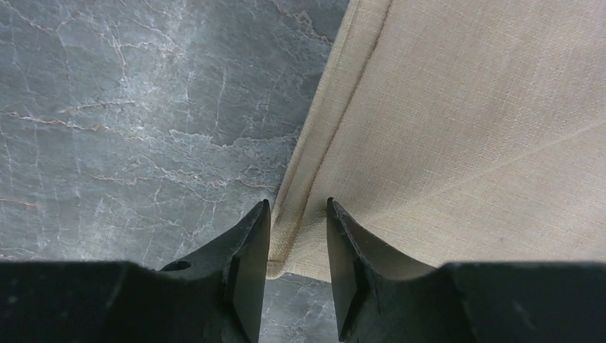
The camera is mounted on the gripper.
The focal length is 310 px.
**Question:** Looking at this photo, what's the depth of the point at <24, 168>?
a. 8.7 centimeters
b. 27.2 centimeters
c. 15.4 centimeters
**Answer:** c

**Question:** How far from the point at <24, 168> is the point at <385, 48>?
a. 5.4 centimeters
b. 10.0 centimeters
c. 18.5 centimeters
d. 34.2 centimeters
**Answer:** c

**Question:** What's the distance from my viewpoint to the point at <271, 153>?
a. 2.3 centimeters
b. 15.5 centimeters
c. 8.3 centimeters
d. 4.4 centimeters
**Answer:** b

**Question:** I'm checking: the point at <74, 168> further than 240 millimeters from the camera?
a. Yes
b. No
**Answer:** b

